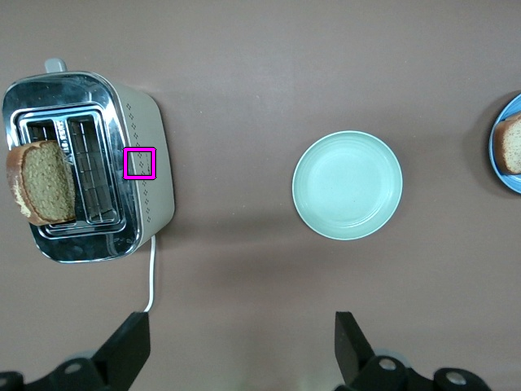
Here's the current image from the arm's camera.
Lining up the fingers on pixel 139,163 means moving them 6.3 inches left and 3.4 inches up.
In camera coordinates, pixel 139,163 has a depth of 17.1 inches.
